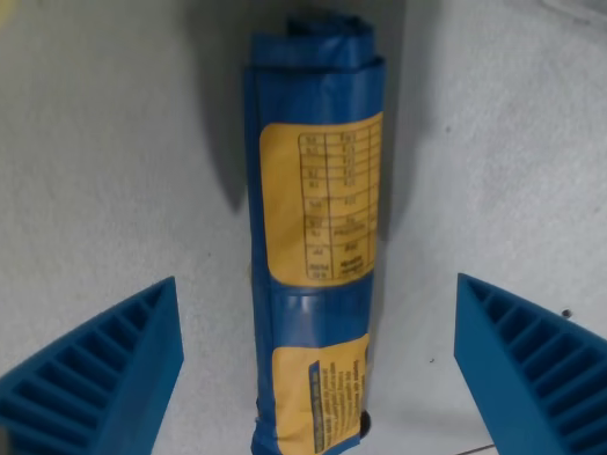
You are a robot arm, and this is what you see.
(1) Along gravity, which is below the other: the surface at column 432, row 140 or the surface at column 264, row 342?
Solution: surface at column 432, row 140
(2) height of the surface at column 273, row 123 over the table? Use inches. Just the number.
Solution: 1
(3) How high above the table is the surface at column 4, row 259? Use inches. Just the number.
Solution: 0
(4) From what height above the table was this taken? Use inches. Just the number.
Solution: 8
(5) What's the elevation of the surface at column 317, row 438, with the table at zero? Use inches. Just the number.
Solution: 1
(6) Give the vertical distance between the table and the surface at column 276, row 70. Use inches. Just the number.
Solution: 1
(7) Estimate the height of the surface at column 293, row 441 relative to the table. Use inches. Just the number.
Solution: 1
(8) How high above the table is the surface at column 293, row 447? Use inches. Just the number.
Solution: 1
